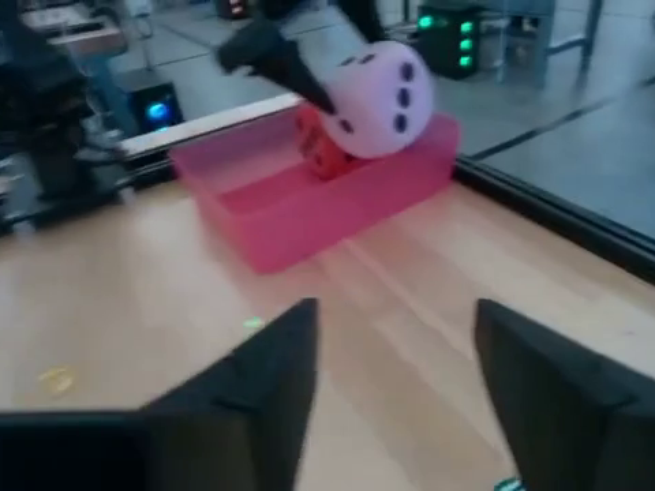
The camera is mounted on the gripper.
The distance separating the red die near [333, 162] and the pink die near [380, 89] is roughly 10.9 cm.
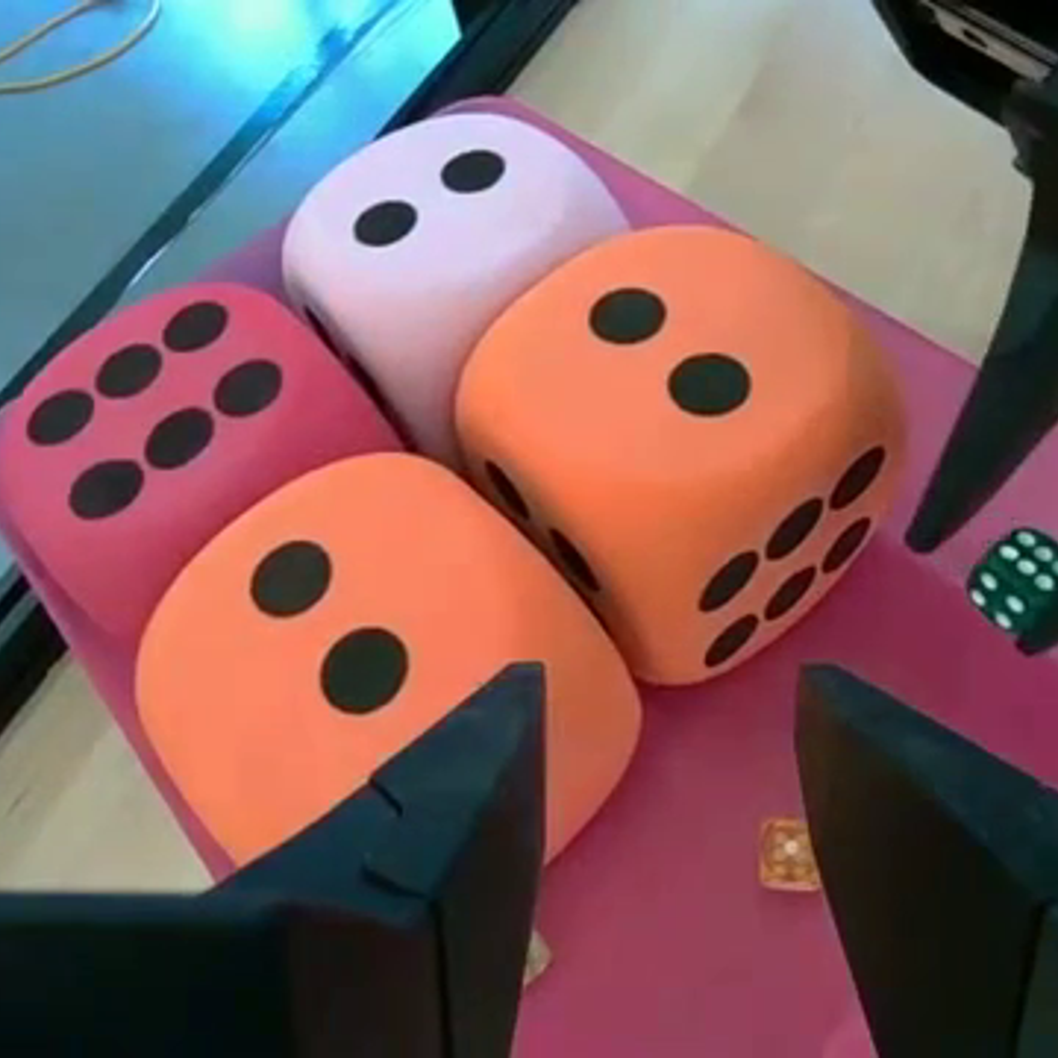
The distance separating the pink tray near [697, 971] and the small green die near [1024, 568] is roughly 12.5 cm.
